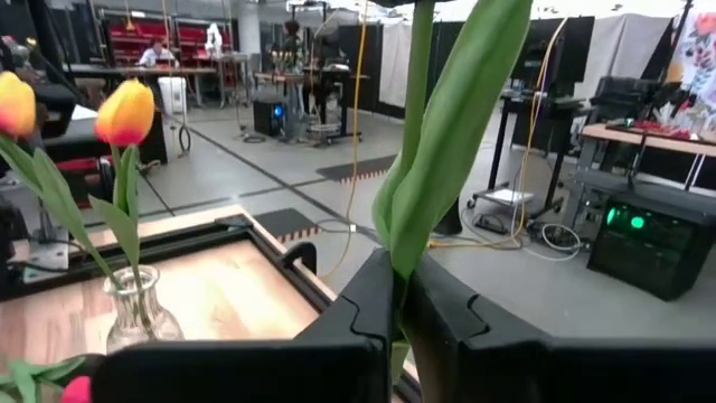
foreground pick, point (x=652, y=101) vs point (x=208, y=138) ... point (x=652, y=101)
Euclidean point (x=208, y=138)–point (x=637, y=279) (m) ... 5.03
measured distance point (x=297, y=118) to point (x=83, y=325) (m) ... 5.07
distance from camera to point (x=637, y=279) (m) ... 2.24
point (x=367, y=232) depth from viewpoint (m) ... 2.77
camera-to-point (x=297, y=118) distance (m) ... 5.31
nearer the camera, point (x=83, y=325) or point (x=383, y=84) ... point (x=83, y=325)
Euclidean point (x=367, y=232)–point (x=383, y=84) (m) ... 3.94
